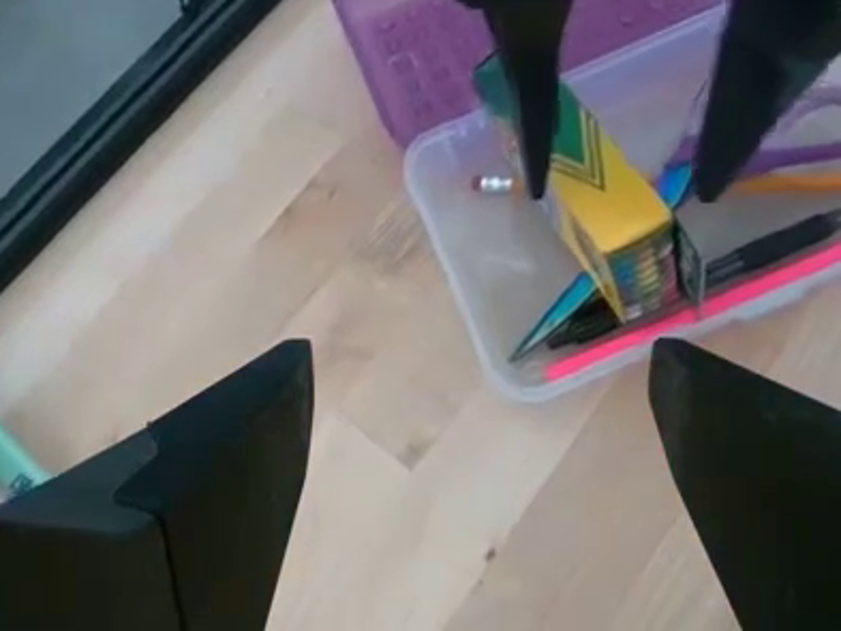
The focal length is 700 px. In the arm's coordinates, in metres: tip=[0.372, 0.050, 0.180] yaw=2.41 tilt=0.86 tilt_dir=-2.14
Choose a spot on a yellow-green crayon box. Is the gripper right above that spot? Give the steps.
Yellow-green crayon box: at (604, 206)
Where the gripper would land: (542, 523)
Error right in the picture ≈ 0.032 m
Error up in the picture ≈ 0.089 m
Picture right, in the arm's axes = (cos(yaw), sin(yaw)) = (cos(2.41), sin(2.41)) = (-0.744, 0.668)
Picture up, in the arm's axes = (-sin(yaw), cos(yaw)) = (-0.668, -0.744)
Move = error right * picture right + error up * picture up = 0.032 * (-0.744, 0.668) + 0.089 * (-0.668, -0.744) = (-0.083, -0.045) m
Goal = tip + move = (0.372, 0.050) + (-0.083, -0.045) = (0.289, 0.005) m
Length of the move = sqrt((-0.083)^2 + (-0.045)^2) = 0.094 m
Lined up (within 0.02 m)? 0.094 >= 0.02, so no
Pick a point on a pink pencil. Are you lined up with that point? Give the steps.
Pink pencil: at (837, 253)
Where the gripper would land: (542, 523)
Error right in the picture ≈ 0.128 m
Error up in the picture ≈ 0.096 m
Picture right, in the arm's axes = (cos(yaw), sin(yaw)) = (cos(2.41), sin(2.41)) = (-0.744, 0.668)
Picture up, in the arm's axes = (-sin(yaw), cos(yaw)) = (-0.668, -0.744)
Move = error right * picture right + error up * picture up = 0.128 * (-0.744, 0.668) + 0.096 * (-0.668, -0.744) = (-0.159, 0.014) m
Goal = tip + move = (0.372, 0.050) + (-0.159, 0.014) = (0.213, 0.064) m
Length of the move = sqrt((-0.159)^2 + 0.014^2) = 0.160 m
Lined up (within 0.02 m)? 0.160 >= 0.02, so no
